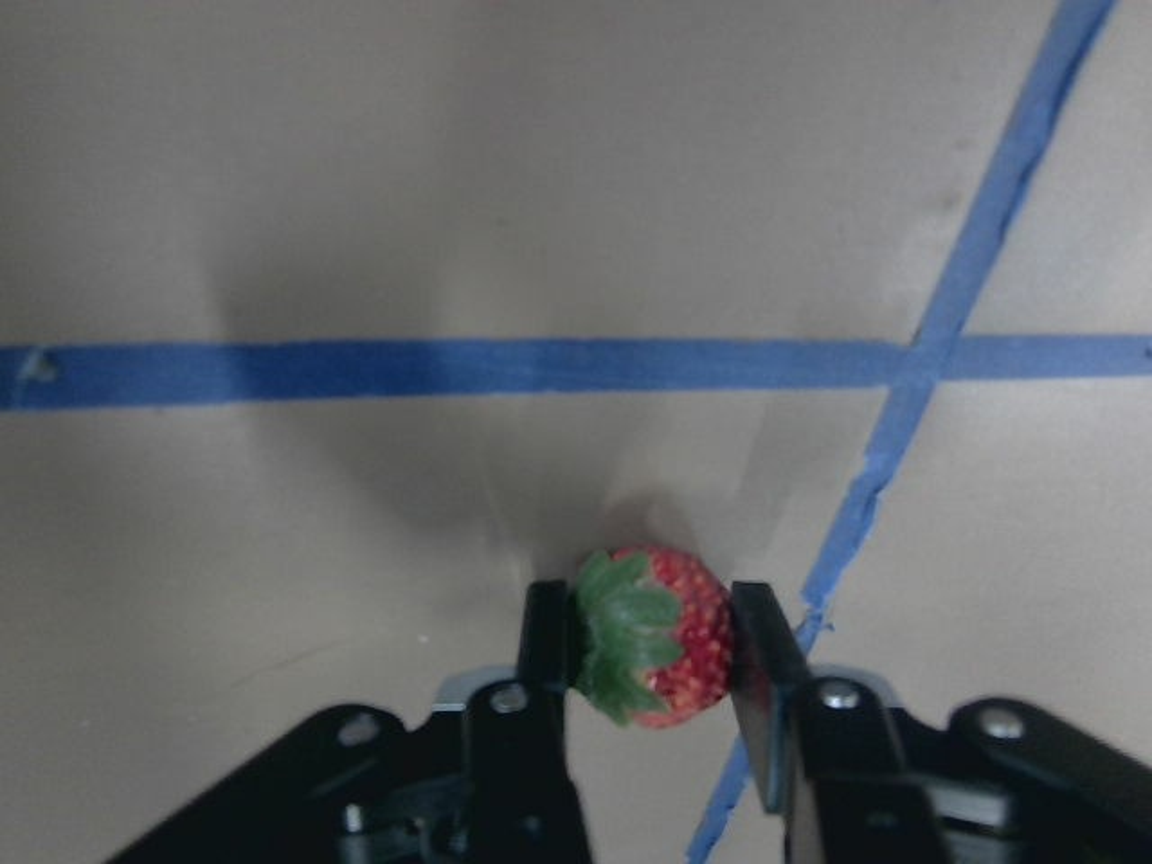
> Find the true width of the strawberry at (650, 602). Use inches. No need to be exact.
1
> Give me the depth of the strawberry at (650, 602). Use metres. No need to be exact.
0.14
